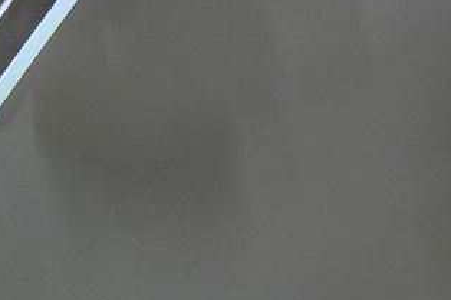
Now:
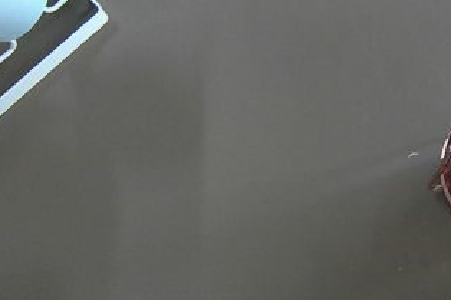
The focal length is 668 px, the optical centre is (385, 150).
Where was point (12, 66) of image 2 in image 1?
out of view
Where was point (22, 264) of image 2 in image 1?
[179, 104]
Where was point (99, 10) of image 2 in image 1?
out of view
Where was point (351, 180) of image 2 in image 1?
out of view
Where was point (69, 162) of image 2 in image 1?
out of view
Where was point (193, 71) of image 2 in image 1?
out of view
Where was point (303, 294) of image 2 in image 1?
out of view
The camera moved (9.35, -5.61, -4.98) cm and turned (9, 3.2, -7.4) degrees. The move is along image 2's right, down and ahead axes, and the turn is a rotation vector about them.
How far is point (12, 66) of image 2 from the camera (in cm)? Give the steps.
Same point in image 1: out of view, so can't triangulate
Depth by eye ≈ 45.5 cm
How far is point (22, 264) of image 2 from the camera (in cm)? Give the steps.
Same point in image 1: (179, 104)
Lens distortion: small
With the camera's turn undone = (179, 104) rotated by (-9, -3.2, 7.4) degrees = (139, 180)
Disparity in x = 139 - 22 = 117 px
Pixels from centre = 139 - 385 = -246 px
Depth = (focal length × move right - pixels from centre × move ahead) / disparity = (668 × 9.35 - (-246) × (-4.98)) / 117 = (6245.8 - 1225.08) / 117 = 5020.72 / 117 = 42.9 cm
